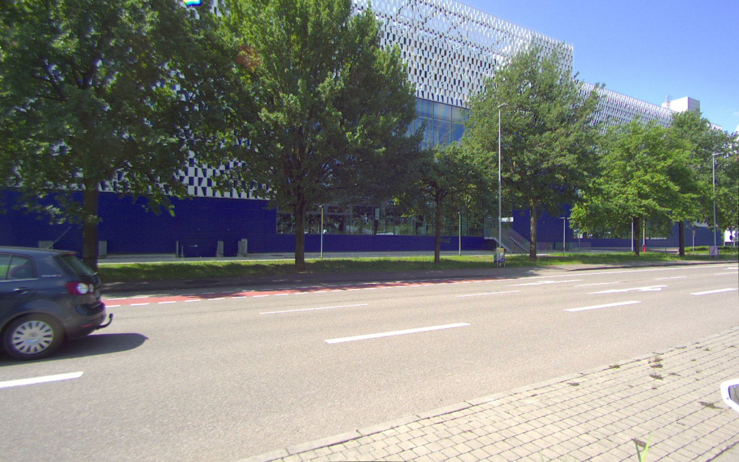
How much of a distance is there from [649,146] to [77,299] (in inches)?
1825

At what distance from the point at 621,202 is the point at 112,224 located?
145ft

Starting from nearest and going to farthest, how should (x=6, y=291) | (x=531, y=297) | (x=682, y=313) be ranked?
(x=6, y=291) → (x=682, y=313) → (x=531, y=297)

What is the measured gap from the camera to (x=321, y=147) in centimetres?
1808

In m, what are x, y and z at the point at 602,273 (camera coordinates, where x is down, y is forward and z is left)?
(1.92, 19.28, -11.70)

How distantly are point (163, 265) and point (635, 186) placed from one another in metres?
39.8

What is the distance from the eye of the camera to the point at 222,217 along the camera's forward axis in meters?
33.3

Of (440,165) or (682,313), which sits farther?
(440,165)

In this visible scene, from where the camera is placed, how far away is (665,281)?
1471 centimetres

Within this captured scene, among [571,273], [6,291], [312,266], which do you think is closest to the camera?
[6,291]

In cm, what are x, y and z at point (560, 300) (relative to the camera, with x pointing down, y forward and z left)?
(169, 1000, -498)

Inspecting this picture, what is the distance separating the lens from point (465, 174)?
81.0ft

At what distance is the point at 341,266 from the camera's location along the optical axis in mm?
22334

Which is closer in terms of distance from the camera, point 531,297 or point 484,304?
point 484,304

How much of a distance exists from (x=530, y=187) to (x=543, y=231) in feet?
86.7

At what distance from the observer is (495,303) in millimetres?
9775

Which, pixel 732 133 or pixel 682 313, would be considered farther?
pixel 732 133

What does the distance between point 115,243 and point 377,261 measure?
20812 millimetres

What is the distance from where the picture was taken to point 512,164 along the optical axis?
28941 millimetres

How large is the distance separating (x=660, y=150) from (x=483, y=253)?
62.4ft

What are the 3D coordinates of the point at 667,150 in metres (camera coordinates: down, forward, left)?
(-7.93, 37.53, -29.30)

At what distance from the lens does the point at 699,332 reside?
20.3 feet

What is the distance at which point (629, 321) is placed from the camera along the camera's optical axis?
7124mm
